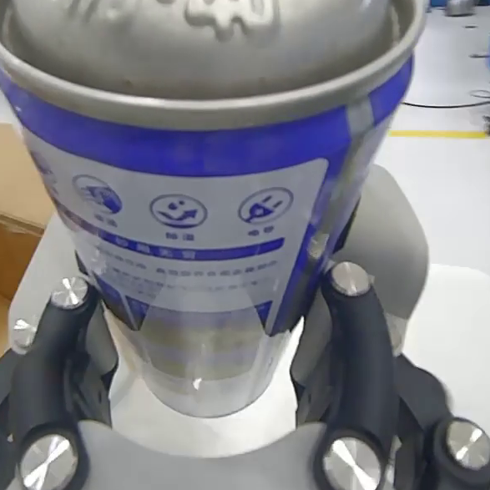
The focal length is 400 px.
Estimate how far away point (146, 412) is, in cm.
38.2
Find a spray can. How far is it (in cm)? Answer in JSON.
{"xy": [199, 43], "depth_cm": 4.6}
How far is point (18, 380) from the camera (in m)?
0.07
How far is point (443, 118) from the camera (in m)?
2.55
